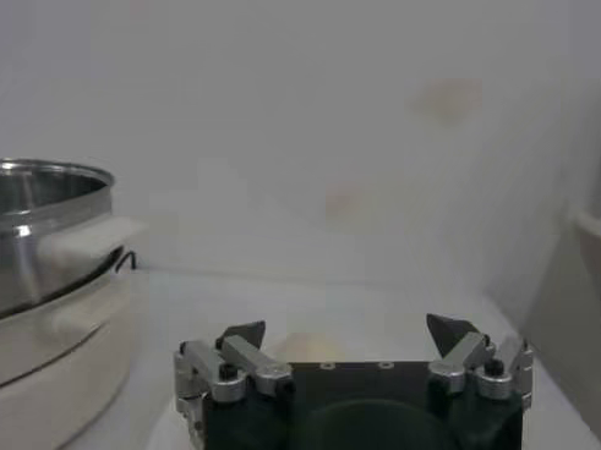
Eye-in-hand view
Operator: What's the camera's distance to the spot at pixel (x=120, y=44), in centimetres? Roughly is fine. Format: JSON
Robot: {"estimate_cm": 63}
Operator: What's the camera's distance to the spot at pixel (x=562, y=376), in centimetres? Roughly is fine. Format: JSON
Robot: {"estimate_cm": 69}
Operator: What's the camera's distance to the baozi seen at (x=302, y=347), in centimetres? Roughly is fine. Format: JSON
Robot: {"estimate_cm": 49}
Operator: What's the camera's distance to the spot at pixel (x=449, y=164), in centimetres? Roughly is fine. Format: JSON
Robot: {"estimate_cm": 62}
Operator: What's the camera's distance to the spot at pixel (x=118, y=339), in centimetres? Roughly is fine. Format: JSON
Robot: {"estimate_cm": 43}
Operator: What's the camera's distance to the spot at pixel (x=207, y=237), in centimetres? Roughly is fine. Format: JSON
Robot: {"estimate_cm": 70}
